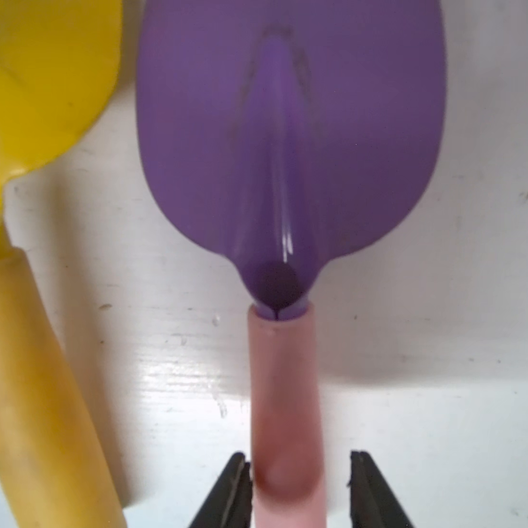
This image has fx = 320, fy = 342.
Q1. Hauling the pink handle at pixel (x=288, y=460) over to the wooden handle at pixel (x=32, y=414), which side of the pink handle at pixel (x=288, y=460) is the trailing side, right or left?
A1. right

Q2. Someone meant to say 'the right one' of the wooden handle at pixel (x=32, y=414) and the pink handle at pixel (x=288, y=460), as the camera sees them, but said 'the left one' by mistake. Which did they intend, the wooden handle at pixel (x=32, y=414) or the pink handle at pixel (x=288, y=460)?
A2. the pink handle

